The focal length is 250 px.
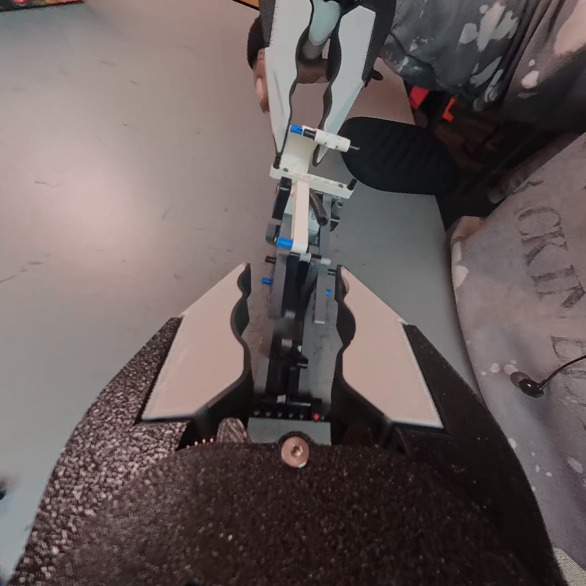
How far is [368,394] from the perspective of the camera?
0.222 ft

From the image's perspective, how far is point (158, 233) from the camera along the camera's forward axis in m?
0.214

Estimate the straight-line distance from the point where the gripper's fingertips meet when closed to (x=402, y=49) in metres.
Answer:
0.317

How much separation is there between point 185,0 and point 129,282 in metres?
0.499

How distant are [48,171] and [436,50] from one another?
40.7 cm

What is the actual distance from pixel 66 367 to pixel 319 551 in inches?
7.55

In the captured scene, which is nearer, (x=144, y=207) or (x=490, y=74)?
(x=144, y=207)

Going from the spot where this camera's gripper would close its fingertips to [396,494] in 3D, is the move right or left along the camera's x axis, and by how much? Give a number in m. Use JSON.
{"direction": "right", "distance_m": 0.019}

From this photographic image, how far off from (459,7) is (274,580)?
418 millimetres

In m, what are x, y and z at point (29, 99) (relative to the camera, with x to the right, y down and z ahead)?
(-0.254, -0.187, 0.238)

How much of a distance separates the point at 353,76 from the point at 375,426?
0.745ft

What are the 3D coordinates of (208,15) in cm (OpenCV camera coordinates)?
(-13.4, -44.0, 39.0)

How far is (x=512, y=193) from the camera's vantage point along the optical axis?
25.2cm

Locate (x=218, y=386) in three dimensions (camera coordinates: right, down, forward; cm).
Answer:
(-2.1, 2.6, 6.9)

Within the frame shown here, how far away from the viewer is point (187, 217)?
9.01 inches

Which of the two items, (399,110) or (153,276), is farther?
(399,110)

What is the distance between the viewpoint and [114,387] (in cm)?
6.9

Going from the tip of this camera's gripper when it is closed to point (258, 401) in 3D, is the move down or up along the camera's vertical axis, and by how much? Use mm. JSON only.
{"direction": "down", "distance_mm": 86}

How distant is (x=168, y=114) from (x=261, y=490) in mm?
359

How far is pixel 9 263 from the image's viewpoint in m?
0.175

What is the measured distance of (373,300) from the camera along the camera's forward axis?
10.5 centimetres

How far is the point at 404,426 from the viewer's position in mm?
61

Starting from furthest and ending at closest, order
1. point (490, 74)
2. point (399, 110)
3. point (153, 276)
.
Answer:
point (399, 110)
point (490, 74)
point (153, 276)

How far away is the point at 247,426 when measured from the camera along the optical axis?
0.170m

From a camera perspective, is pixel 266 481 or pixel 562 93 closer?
pixel 266 481

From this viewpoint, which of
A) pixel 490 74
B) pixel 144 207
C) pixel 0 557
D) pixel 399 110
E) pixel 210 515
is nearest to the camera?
pixel 210 515

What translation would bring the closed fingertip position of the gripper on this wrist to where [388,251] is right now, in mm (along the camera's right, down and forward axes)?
(108, -32, 125)
